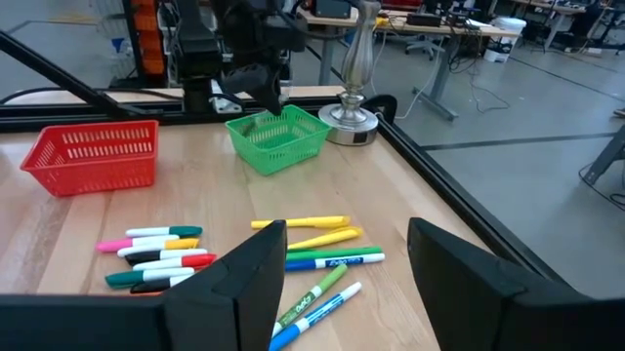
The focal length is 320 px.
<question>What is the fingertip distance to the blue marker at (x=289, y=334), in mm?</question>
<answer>234 millimetres</answer>
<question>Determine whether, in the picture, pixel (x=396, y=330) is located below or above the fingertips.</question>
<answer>below</answer>
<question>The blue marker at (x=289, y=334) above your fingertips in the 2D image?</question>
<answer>no</answer>
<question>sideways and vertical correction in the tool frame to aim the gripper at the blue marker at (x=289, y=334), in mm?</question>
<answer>34 millimetres left; 190 millimetres down</answer>
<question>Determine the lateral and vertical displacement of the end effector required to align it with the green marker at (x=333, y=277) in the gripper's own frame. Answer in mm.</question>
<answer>11 millimetres right; 177 millimetres down</answer>
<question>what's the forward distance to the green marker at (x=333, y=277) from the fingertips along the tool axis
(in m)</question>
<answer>0.200 metres</answer>
